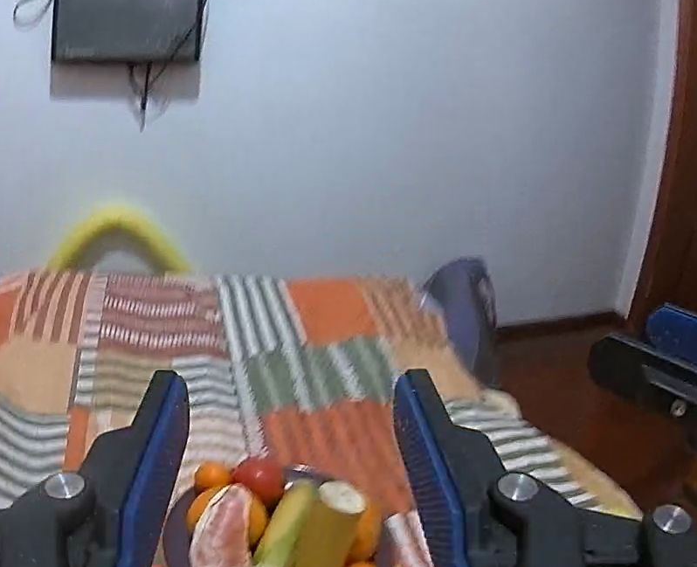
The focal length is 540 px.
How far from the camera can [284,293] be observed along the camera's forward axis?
827 mm

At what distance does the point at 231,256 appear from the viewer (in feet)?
5.16

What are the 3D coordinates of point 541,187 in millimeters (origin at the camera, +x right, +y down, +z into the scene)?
(720, -345, 1885)

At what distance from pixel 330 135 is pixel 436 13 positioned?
1.696ft

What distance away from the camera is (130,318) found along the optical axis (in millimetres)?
697

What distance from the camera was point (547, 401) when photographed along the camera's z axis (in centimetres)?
174.3

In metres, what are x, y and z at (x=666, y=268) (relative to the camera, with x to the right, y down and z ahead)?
(1.360, -0.040, 2.000)

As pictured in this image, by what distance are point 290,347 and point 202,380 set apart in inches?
5.24

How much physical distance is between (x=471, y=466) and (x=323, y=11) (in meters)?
1.52

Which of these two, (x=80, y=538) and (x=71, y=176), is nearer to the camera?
(x=80, y=538)

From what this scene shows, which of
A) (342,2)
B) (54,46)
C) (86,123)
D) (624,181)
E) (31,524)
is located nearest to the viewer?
(31,524)

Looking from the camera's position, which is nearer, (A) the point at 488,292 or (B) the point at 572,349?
(A) the point at 488,292

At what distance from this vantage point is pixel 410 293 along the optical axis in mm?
905

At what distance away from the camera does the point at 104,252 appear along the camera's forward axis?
1.41 m

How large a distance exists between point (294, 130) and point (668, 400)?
1.46 meters

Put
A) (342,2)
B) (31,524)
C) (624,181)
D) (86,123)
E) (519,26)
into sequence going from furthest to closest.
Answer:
1. (624,181)
2. (519,26)
3. (342,2)
4. (86,123)
5. (31,524)

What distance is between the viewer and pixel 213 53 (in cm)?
132.6

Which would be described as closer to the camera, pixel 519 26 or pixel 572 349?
pixel 519 26

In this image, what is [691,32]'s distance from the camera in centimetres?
169.7

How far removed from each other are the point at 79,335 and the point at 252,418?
0.837 ft

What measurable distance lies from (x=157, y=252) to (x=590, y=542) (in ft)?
4.95

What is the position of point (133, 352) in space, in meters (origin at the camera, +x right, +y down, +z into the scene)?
(-0.272, 0.091, 0.642)

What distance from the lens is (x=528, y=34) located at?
1632mm
